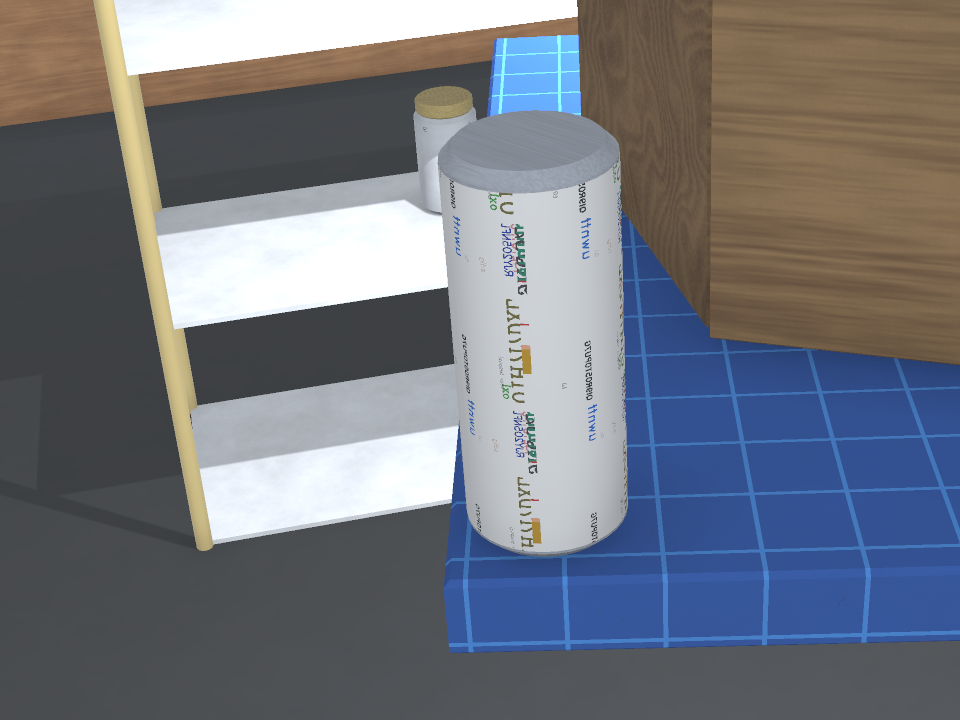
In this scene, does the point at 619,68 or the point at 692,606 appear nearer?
the point at 692,606

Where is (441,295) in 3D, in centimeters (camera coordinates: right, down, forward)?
(-5.3, -8.8, 222.7)

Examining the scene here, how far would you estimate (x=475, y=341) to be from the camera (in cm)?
48.4

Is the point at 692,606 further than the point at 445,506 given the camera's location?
No

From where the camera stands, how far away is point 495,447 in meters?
0.50

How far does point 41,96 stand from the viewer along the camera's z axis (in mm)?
2879

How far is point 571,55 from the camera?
3.012ft

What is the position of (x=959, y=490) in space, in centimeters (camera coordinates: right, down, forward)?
(15.8, 4.3, 53.6)

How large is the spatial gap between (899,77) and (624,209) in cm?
20.0

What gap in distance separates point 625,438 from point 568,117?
4.12 inches

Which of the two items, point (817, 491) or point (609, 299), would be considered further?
point (817, 491)

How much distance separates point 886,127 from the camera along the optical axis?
1.846 feet

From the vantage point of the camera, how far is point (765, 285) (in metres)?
0.61

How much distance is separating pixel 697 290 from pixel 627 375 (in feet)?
0.18

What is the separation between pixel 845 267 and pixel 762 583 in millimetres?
143

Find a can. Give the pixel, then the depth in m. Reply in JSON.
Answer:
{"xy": [537, 327], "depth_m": 0.472}

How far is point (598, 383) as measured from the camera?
489 millimetres

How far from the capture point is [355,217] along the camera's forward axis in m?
1.82
